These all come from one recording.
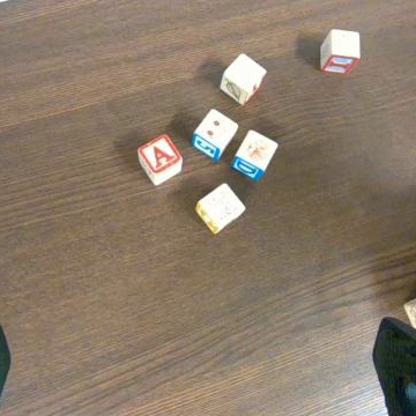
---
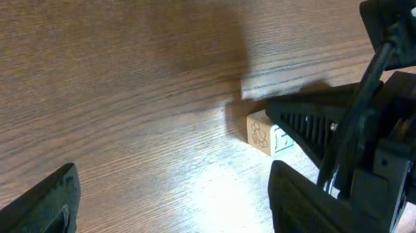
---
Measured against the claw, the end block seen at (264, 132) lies right.
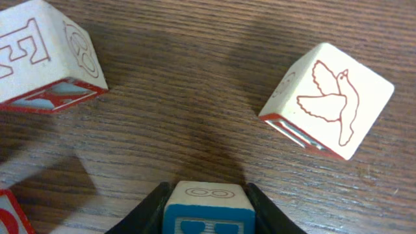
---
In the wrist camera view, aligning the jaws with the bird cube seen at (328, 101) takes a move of 0.045 m to the right and 0.044 m up.
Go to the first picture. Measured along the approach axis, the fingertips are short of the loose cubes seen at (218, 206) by 0.228 m.
